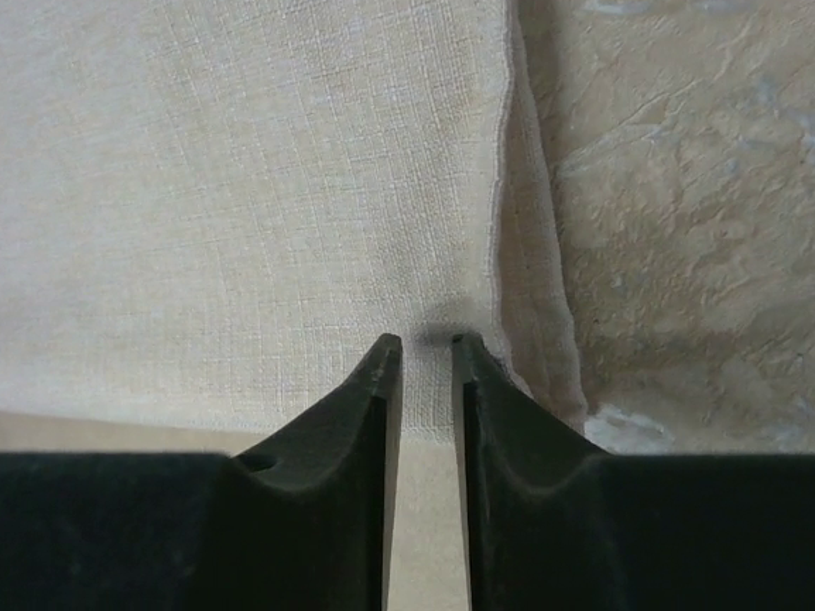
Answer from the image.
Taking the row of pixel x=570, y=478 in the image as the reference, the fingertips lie above it.
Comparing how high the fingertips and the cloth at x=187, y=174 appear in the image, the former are lower.
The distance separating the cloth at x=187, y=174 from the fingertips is 0.084m.
